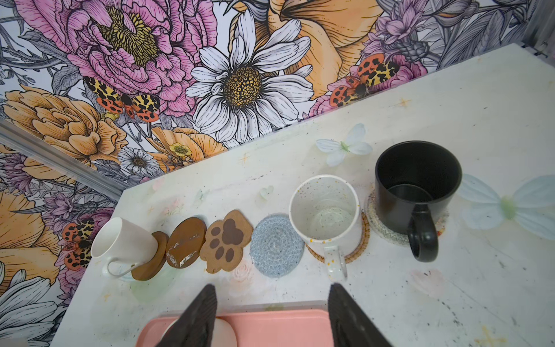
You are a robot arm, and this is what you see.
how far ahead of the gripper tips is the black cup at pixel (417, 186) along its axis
193 mm
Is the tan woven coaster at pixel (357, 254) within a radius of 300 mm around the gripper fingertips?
yes
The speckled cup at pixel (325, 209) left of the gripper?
no
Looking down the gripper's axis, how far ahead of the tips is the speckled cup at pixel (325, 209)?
217 mm
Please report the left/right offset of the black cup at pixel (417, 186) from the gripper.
right 221 mm
